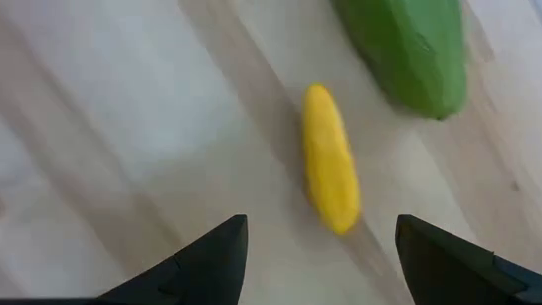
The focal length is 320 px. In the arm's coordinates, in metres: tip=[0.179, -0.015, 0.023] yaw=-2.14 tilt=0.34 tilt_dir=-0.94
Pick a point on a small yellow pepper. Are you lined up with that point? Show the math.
Small yellow pepper: at (330, 158)
Where the gripper would land: (311, 214)
Error right in the picture ≈ 0.005 m
Error up in the picture ≈ 0.025 m
Picture right, in the arm's axes = (cos(yaw), sin(yaw)) = (cos(-2.14), sin(-2.14)) = (-0.539, -0.842)
Picture up, in the arm's axes = (-sin(yaw), cos(yaw)) = (0.842, -0.539)
Move = error right × picture right + error up × picture up = 0.005 × (-0.539, -0.842) + 0.025 × (0.842, -0.539) = (0.018, -0.018) m
New position = tip + move = (0.179, -0.015) + (0.018, -0.018) = (0.197, -0.033) m
Distance to move = √(0.018² + (-0.018)²) = 0.025 m
Lined up (within 0.02 m)? 0.025 ≥ 0.02, so no
